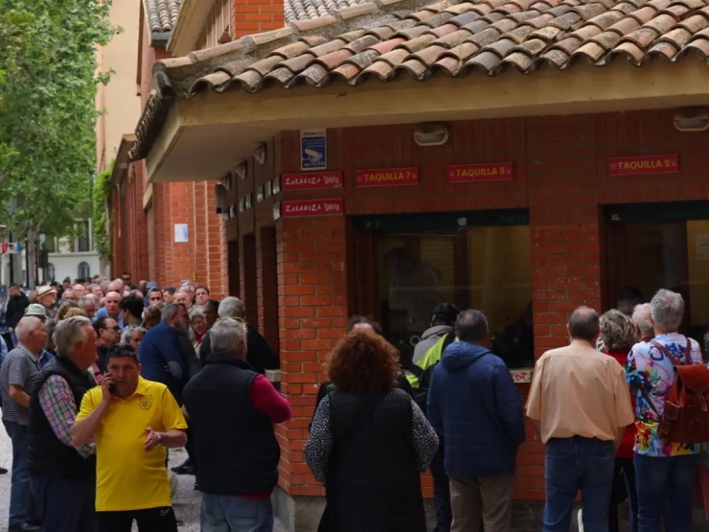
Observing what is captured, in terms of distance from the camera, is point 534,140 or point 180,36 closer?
point 534,140

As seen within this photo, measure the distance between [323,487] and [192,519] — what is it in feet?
5.19

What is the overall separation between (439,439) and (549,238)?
1.89 metres

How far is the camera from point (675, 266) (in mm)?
9719

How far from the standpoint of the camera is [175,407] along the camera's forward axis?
23.5 ft

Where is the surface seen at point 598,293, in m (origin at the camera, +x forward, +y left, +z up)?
(9.47, -1.79, -0.20)

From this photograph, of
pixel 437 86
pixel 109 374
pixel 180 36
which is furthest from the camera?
pixel 180 36

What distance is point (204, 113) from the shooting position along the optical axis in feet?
29.7

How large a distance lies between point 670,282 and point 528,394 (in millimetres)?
1377

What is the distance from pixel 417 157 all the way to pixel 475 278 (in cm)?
112

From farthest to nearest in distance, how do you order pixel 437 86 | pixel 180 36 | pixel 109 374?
pixel 180 36 → pixel 437 86 → pixel 109 374

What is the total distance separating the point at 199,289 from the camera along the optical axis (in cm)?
1667

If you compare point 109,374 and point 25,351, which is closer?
point 109,374

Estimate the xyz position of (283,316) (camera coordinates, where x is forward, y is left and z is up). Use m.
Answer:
(10.16, 0.55, -0.39)

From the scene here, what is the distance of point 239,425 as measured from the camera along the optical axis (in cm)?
711

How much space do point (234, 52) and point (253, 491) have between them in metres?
3.55

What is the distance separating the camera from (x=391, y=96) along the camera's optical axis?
8.80 meters

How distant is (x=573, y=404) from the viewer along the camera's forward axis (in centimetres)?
768

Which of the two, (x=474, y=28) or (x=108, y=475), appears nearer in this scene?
(x=108, y=475)

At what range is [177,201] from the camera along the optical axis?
81.0 feet

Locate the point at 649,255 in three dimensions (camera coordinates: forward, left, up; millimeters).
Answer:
(9763, -2225, 80)

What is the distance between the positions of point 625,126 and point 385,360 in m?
3.98

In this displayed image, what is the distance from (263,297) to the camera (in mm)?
12074
